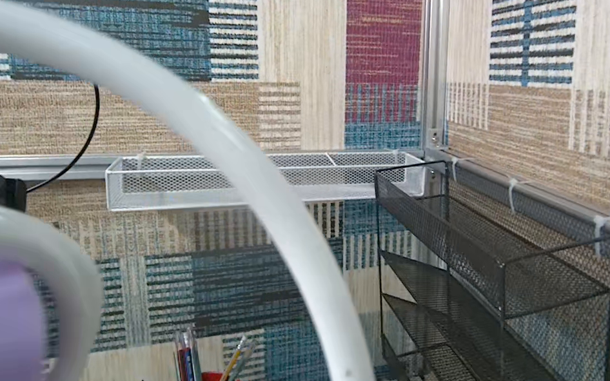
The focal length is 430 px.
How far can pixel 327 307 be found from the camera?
0.227 ft

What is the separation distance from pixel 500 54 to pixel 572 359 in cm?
36.3

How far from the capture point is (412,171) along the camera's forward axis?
668 millimetres

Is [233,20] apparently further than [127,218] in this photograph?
No

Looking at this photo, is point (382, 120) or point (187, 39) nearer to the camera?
point (187, 39)

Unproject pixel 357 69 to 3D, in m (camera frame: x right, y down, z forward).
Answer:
(0.092, -0.190, 0.711)

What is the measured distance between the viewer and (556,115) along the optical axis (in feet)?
1.507

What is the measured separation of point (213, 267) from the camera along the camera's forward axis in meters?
0.753

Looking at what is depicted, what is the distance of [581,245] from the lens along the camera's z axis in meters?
0.374

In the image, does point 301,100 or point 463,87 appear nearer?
point 463,87

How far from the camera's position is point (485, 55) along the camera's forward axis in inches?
22.98

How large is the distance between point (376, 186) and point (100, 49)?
0.595 meters

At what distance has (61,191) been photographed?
27.06 inches

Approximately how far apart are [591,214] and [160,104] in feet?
1.440

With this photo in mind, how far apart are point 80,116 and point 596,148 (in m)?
0.666

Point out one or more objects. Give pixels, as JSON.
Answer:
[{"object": "cord", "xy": [285, 209]}]

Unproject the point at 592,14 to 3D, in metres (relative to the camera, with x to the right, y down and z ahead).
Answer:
(0.288, -0.164, 0.392)

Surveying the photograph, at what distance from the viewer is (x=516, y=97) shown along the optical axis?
0.524 meters
